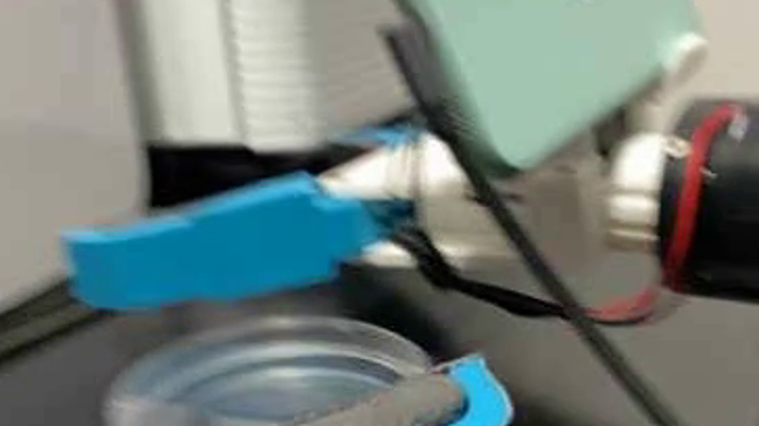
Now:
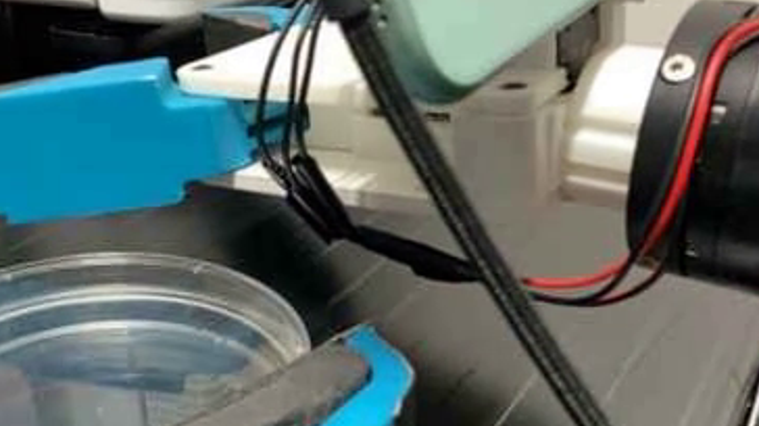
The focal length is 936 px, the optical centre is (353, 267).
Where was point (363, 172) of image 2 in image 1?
[468, 243]
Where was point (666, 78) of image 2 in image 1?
[672, 155]
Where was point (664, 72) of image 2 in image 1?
[671, 151]
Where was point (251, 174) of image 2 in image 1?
[387, 253]
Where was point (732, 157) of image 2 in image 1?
[718, 206]
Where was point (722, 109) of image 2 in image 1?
[711, 173]
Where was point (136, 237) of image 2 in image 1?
[293, 316]
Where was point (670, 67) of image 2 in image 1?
[675, 148]
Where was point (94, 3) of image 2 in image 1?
[244, 142]
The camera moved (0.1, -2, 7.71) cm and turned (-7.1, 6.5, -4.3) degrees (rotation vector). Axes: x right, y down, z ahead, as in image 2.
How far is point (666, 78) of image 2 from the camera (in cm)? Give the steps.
Same point in image 1: (672, 155)
Lens distortion: small
Without the rotation = (672, 155) rotated by (7.1, -6.5, 4.3) degrees = (574, 61)
Shift in x = 574 − 666 = -92 px
Pixels from centre = 574 − 353 = 221 px
Depth = (focal length × move right − pixels from centre × move ahead) ÷ shift = (936 × 0.1 − 221 × 7.71) ÷ (-92) = (93.6 − 1703.91) ÷ (-92) = -1610.31 ÷ (-92) = 17.5 cm
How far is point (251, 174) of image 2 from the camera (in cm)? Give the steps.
Same point in image 1: (387, 253)
Lens distortion: small
Without the rotation = (387, 253) rotated by (7.1, -6.5, 4.3) degrees = (286, 135)
Shift in y = 135 − 174 = -39 px
Pixels from centre = 135 − 267 = -132 px
Depth = (focal length × move down − pixels from centre × move ahead) ÷ shift = (936 × (-2) − (-132) × 7.71) ÷ (-39) = (-1872 − (-1017.72)) ÷ (-39) = -854.28 ÷ (-39) = 21.9 cm
